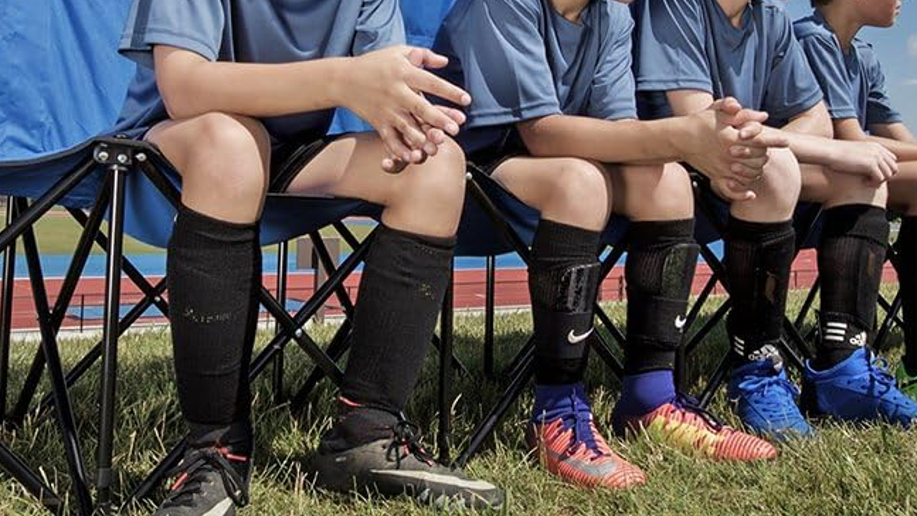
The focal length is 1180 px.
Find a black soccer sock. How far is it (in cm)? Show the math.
Position in the image: (213, 323)
Edge pixels: (207, 216), (216, 442)
Span in pixels = √((216 − 207)² + (442 − 216)²) = 226 px
Physical span ≈ 26.3 cm
Distance = focal length × physical span / span in pixels = 1180 × 26.3 / 226 = 137.3 cm
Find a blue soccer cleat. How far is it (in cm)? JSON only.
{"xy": [869, 394], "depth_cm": 192.2}
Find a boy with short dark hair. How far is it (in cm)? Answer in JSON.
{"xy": [268, 119], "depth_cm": 154.0}
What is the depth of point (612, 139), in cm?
167.9
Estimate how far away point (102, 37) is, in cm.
198.6
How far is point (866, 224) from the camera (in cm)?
204.8
